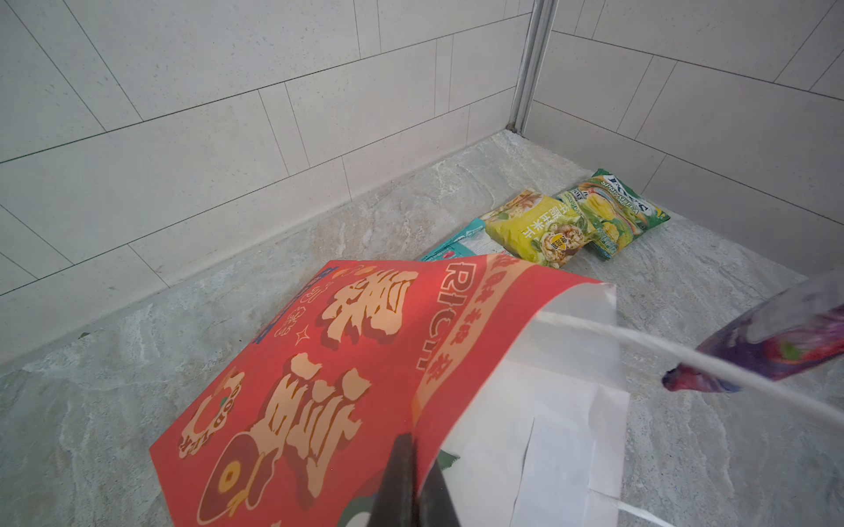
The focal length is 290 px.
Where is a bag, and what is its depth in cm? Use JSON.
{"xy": [622, 214], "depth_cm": 48.3}
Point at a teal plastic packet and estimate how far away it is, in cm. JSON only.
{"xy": [470, 242], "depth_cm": 45.9}
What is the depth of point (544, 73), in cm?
66.8
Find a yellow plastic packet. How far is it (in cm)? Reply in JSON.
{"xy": [540, 227], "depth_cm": 44.9}
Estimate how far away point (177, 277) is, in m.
0.453
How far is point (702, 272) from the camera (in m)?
0.422
